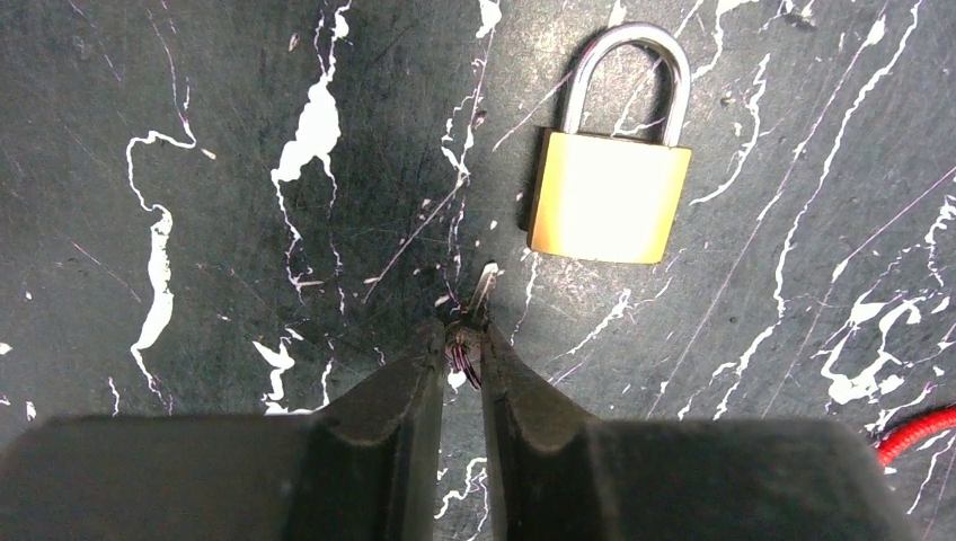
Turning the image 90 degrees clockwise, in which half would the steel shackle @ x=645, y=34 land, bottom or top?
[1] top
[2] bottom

[2] bottom

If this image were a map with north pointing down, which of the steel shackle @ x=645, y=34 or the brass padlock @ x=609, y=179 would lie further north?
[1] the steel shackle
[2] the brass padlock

[2] the brass padlock

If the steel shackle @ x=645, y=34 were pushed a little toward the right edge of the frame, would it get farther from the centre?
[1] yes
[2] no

[1] yes

